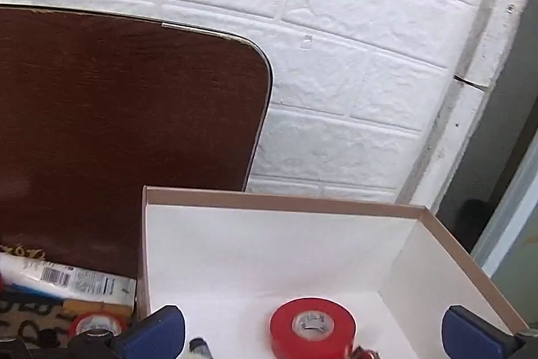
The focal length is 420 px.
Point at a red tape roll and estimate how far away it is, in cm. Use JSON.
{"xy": [313, 333], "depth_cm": 34.5}
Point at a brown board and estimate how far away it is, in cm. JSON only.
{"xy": [15, 126], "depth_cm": 25.5}
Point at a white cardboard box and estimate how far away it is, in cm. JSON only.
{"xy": [226, 256], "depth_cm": 34.2}
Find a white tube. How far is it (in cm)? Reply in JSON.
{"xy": [50, 279], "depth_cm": 30.5}
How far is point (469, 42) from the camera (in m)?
0.397
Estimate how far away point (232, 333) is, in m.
0.346
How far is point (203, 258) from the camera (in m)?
0.334
